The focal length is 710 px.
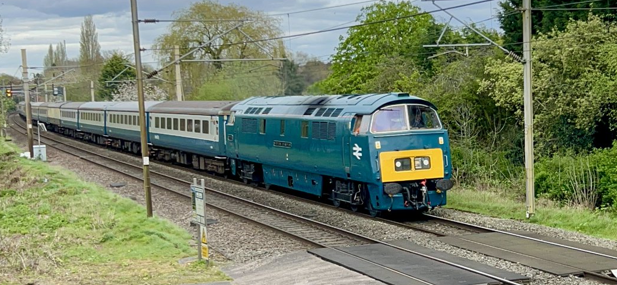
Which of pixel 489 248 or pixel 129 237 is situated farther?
pixel 129 237

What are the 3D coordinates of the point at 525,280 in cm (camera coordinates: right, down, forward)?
(330, 210, 1087)

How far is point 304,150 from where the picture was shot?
20.0m

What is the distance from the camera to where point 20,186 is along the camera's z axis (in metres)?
27.3

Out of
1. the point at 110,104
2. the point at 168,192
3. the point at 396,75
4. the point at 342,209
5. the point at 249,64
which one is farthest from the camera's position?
the point at 249,64

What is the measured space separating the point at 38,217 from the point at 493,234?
11905 mm

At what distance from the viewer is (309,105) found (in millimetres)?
20305

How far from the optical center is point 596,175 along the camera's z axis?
2017cm

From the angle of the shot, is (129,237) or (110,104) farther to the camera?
(110,104)

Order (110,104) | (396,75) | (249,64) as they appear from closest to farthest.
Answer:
1. (396,75)
2. (110,104)
3. (249,64)

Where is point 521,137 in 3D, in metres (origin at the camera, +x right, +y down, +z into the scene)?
(8.11, -0.20, 27.27)

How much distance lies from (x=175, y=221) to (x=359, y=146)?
515 cm

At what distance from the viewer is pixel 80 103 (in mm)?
53562

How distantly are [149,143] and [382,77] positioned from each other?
12376 mm

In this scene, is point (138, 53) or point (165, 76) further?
point (165, 76)

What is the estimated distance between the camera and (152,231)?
15858mm

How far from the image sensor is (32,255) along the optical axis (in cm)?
1396

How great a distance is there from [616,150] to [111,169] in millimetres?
20382

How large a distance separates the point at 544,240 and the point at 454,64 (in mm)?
16692

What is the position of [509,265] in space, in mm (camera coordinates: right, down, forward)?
(3386, 2065, 12040)

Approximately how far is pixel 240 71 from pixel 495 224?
42573 millimetres

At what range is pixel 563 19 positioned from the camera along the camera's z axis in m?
27.3

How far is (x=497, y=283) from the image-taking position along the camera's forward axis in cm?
1063
